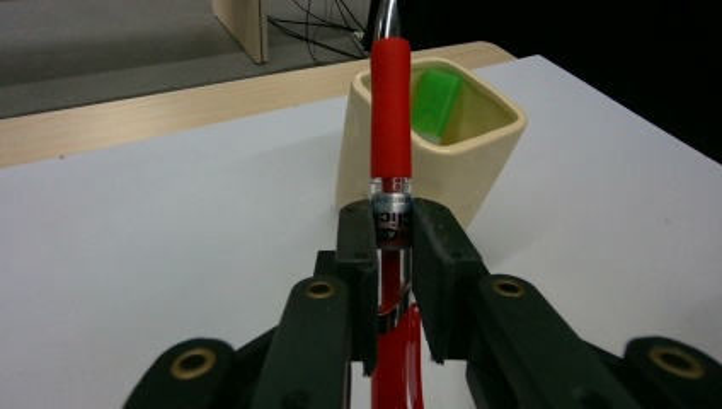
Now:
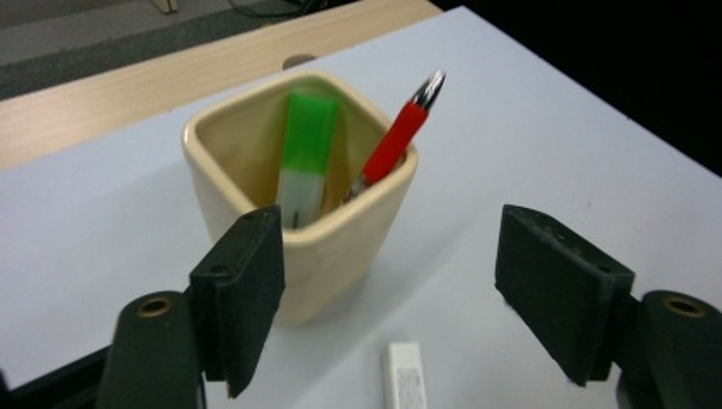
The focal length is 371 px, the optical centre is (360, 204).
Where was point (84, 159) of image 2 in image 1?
[232, 131]
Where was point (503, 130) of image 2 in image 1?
[578, 152]
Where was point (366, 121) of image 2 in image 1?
[483, 95]
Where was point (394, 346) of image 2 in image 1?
hidden
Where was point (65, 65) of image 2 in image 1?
hidden
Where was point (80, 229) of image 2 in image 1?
[229, 177]
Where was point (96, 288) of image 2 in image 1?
[239, 219]
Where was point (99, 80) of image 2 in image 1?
[239, 83]
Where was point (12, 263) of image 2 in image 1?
[181, 192]
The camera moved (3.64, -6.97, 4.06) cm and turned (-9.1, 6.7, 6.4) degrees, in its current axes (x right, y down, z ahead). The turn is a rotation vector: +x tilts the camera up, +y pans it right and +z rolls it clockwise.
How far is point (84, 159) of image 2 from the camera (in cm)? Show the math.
Match in image 1: (232, 131)
Lens distortion: small
Without the rotation = (232, 131) rotated by (9.1, -6.7, -6.4) degrees = (162, 81)
Shift in x = 162 − 84 = 78 px
Pixels from centre = 162 − 360 = -198 px
Depth = (focal length × move right − pixels from centre × move ahead) / shift = (371 × 3.64 − (-198) × 4.06) / 78 = (1350.44 − (-803.88)) / 78 = 2154.32 / 78 = 27.6 cm
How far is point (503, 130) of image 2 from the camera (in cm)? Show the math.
Match in image 1: (578, 152)
Lens distortion: small
Without the rotation = (578, 152) rotated by (9.1, -6.7, -6.4) degrees = (520, 73)
Shift in y = 73 − 130 = -57 px
Pixels from centre = 73 − 204 = -131 px
Depth = (focal length × move down − pixels from centre × move ahead) / shift = (371 × (-6.97) − (-131) × 4.06) / (-57) = (-2585.87 − (-531.86)) / (-57) = -2054.01 / (-57) = 36.0 cm
